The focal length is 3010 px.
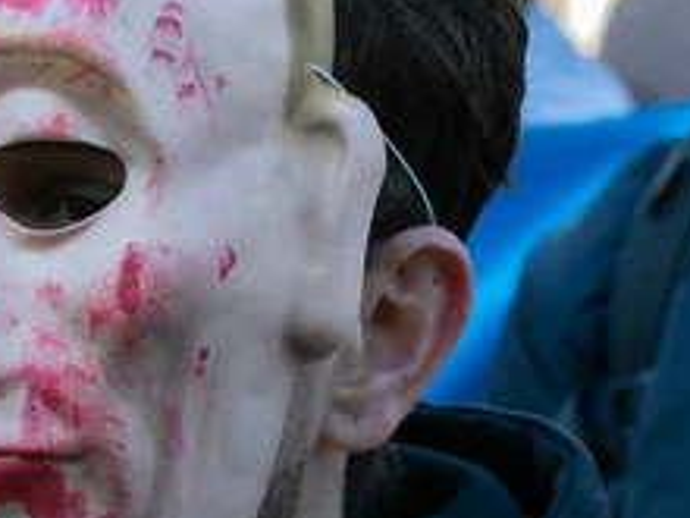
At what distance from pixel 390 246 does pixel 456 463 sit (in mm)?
226

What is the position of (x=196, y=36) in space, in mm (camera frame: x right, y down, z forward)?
(-87, -130, 1749)

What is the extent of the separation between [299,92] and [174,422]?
0.70 ft

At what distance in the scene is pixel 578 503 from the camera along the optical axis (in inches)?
75.7

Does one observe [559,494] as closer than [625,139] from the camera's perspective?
Yes

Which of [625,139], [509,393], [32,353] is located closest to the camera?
[32,353]

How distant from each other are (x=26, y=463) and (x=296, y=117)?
0.26m

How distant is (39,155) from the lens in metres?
1.75

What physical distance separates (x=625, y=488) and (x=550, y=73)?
1485mm

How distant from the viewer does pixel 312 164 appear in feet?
5.86

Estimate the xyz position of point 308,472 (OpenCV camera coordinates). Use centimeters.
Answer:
(-2, 13, 187)

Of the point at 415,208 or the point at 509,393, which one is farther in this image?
the point at 509,393

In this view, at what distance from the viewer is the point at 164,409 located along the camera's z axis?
5.69 ft

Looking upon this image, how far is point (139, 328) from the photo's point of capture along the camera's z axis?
5.62 feet

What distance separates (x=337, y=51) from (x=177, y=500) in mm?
299

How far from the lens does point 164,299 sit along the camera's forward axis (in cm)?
171

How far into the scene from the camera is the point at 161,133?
1.72m

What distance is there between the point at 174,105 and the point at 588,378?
1.39 m

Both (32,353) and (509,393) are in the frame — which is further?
(509,393)

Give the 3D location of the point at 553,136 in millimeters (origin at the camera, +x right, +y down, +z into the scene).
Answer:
(289, -170, 4202)

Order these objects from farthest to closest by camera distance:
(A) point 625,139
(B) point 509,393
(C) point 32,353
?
1. (A) point 625,139
2. (B) point 509,393
3. (C) point 32,353

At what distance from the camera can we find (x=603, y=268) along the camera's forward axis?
3072 millimetres

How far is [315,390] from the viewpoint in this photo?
71.5 inches
